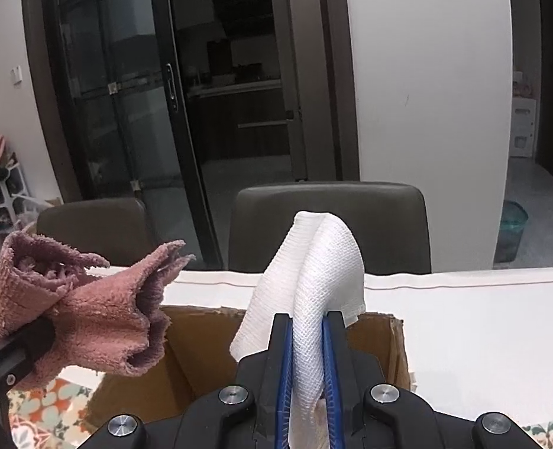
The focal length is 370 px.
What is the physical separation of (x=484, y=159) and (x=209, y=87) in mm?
2803

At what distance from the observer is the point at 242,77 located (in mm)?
3462

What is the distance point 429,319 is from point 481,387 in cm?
13.7

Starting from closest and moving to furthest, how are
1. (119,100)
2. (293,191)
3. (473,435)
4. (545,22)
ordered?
(473,435) < (293,191) < (119,100) < (545,22)

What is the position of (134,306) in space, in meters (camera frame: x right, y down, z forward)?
(-0.060, 0.034, 0.142)

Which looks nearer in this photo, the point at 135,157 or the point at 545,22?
the point at 135,157

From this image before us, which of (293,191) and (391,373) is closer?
(391,373)

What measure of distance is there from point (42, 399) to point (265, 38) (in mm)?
3516

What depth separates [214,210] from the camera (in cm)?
265.2

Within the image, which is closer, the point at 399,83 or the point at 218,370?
the point at 218,370

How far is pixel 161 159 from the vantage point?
1675 millimetres

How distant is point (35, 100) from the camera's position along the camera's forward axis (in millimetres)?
1522

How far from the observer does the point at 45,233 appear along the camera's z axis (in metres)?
0.79

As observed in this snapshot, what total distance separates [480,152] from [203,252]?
137.0 cm

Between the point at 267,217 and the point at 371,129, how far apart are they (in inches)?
30.08

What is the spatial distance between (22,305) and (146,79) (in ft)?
5.22

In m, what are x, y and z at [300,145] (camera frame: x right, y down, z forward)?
(0.105, -0.359, 1.637)

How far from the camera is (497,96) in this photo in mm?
1077

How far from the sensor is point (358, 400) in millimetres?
71

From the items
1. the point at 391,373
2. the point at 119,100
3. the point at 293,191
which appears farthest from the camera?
the point at 119,100

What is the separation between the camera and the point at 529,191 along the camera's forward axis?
2.31m

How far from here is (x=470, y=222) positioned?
1.33 meters

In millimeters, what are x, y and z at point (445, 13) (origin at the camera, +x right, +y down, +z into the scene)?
(559, -724, 994)
